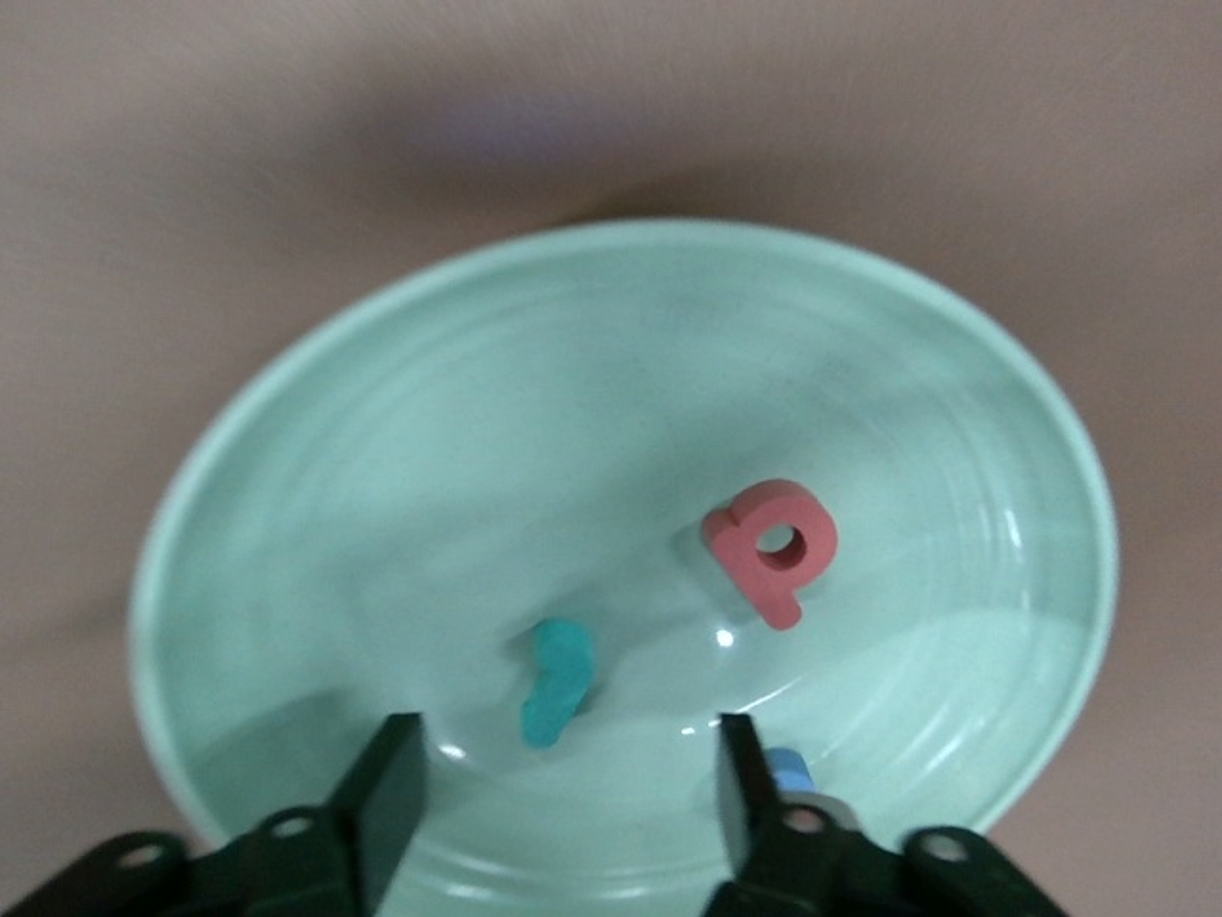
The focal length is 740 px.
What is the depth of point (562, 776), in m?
0.19
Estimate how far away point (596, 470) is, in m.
0.15
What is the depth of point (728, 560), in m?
0.16
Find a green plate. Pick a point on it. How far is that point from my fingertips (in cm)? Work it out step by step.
Where the fingertips would meet: at (570, 746), depth ≈ 16.4 cm
Green plate: at (287, 440), depth ≈ 12.7 cm
Forward = object depth − fingertip depth = 12.7 − 16.4 = -3.7 cm
Right of the fingertips ≈ -4.6 cm
Down from the fingertips ≈ -6.7 cm
Distance = √(forward² + right² + down²) = √((-3.7)² + (-4.6)² + (-6.7)²) = 8.9 cm
